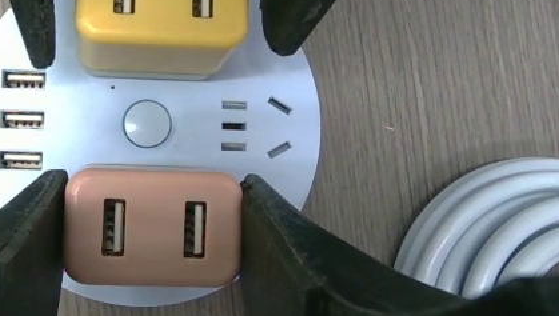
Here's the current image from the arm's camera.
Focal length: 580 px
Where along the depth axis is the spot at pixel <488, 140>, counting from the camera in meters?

about 0.239 meters

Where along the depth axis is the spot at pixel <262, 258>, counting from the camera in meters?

about 0.112 meters

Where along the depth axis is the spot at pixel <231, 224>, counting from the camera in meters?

about 0.131 meters

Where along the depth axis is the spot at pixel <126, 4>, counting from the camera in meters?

about 0.125 meters

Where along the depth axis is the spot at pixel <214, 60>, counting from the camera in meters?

about 0.144 meters

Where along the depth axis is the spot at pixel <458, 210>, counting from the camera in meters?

about 0.207 meters

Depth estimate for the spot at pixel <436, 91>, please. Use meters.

about 0.232 meters

